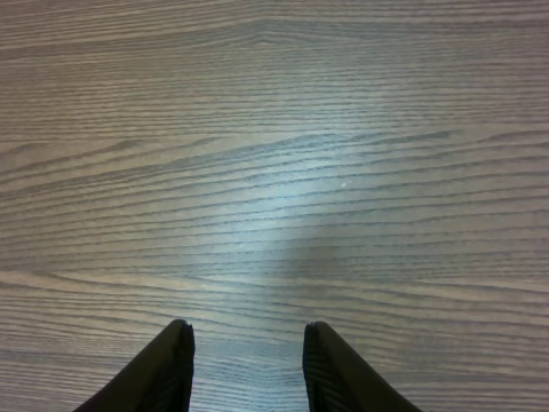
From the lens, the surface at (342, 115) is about 12.3 in away.
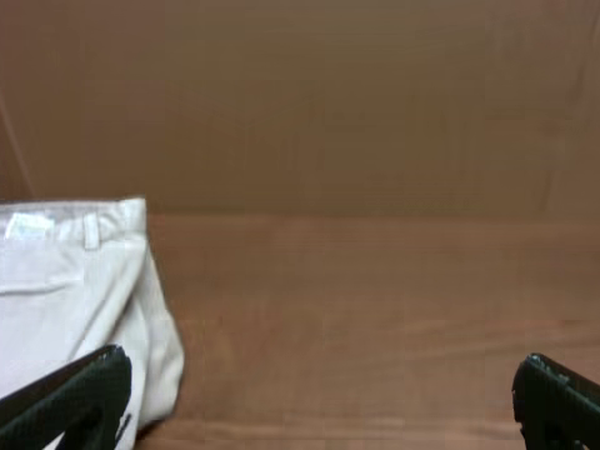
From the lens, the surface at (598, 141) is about 22.4 in away.
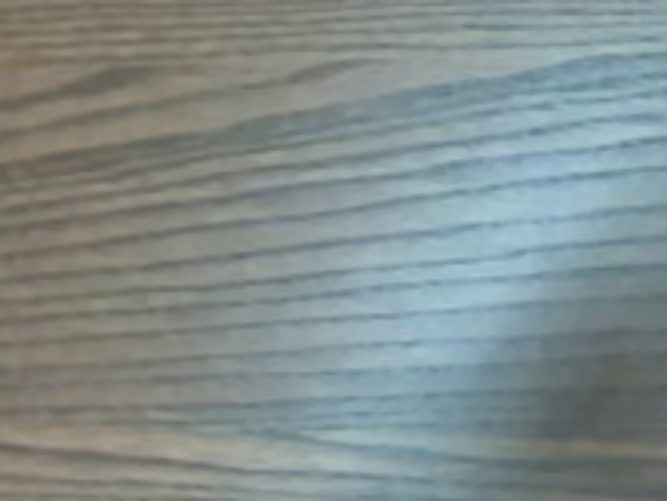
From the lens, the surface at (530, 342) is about 12.1 in away.
